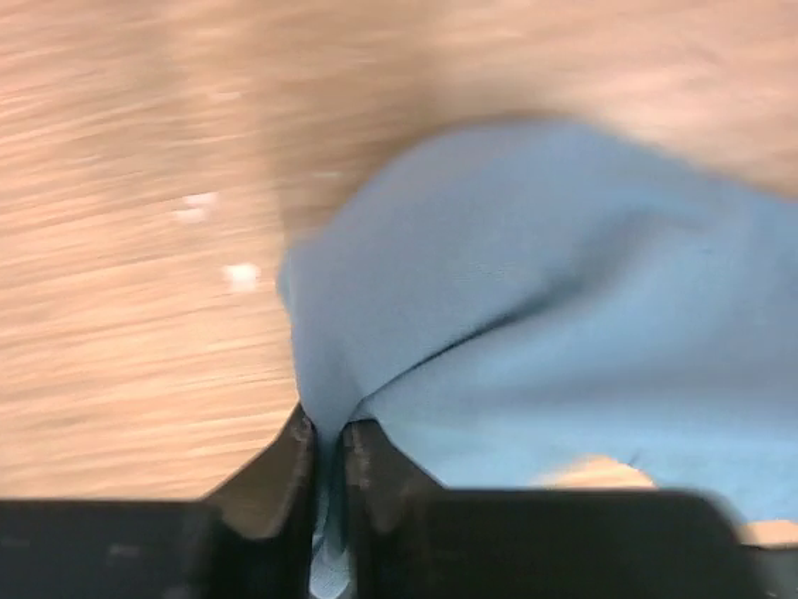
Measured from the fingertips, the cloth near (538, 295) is 15cm away.
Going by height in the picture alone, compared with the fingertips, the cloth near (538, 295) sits higher.
